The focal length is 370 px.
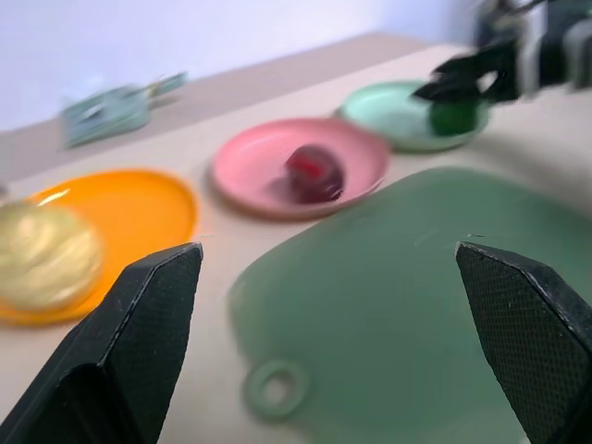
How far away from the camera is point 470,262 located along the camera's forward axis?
0.312 feet

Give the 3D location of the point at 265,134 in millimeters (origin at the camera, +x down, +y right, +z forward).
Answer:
(-112, -38, 461)

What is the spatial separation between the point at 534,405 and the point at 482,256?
34mm

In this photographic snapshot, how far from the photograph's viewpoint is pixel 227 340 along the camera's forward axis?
24.8 centimetres

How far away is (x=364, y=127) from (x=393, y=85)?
132mm

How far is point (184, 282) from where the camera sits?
0.09 m

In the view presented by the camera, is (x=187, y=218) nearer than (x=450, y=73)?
Yes

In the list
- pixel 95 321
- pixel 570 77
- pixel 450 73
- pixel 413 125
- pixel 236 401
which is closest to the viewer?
pixel 95 321

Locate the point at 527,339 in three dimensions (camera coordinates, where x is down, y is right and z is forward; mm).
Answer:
(23, 46, 71)

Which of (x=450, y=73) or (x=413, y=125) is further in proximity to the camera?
(x=413, y=125)

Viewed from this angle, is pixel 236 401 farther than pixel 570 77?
No

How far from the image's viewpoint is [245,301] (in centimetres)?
27.4

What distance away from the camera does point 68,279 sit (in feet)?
0.83

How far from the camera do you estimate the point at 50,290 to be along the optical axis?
248mm

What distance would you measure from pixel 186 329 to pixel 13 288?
22.1cm

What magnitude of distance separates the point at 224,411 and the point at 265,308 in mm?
76

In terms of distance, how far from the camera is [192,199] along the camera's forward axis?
357 mm

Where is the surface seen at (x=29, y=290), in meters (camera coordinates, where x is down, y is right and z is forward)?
(0.046, -0.179, 0.241)

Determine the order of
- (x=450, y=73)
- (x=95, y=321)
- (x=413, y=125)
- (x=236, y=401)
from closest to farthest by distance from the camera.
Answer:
(x=95, y=321), (x=236, y=401), (x=450, y=73), (x=413, y=125)

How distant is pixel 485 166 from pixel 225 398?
0.36m

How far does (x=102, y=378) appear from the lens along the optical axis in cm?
5.6

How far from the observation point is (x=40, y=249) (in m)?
0.24

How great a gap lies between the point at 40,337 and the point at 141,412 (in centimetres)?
25.4
